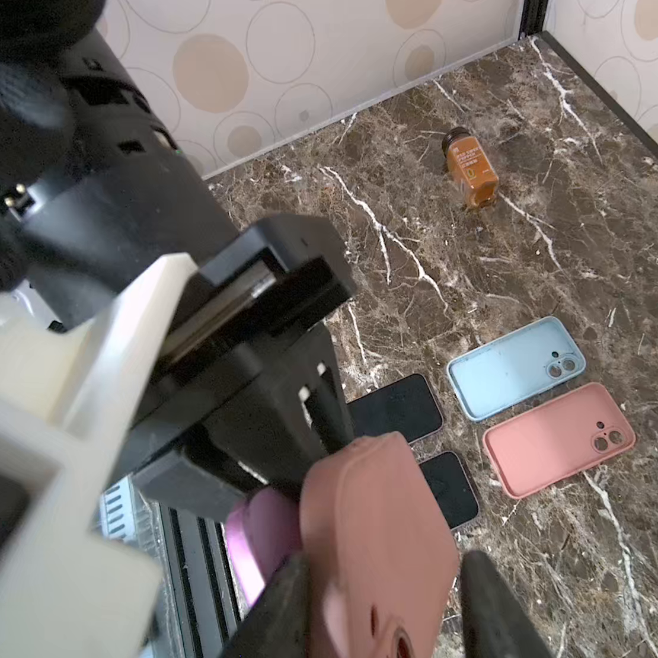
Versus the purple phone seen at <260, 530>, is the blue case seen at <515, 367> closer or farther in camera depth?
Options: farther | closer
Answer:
farther
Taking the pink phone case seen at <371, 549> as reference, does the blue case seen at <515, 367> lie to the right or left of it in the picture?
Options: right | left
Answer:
right
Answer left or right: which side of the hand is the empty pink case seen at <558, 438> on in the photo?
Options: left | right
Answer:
right
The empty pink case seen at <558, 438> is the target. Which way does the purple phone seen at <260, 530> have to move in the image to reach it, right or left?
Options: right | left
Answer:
right
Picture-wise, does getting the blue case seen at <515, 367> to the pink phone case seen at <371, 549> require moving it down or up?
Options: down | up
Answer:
down
